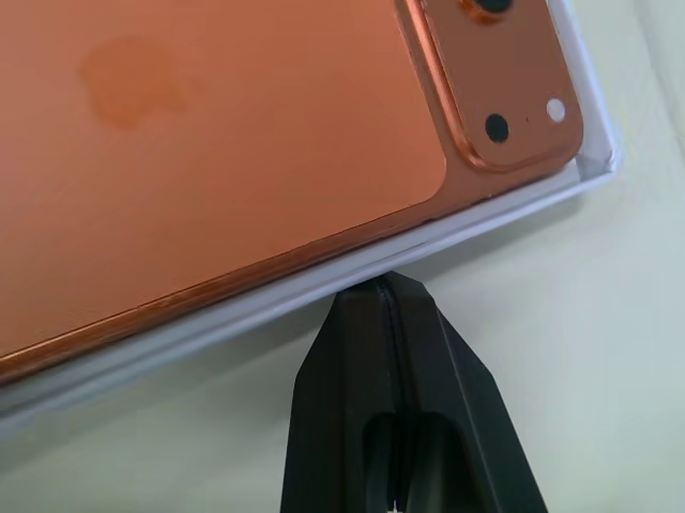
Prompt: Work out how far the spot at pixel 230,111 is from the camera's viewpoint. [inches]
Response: 3.0 inches

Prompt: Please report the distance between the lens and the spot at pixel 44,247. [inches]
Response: 2.7 inches

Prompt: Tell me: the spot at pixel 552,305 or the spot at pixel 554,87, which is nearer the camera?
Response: the spot at pixel 554,87

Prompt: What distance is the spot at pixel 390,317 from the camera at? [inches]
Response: 2.9 inches

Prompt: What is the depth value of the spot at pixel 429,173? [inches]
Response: 3.4 inches

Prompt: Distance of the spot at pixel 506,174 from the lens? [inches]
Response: 3.8 inches

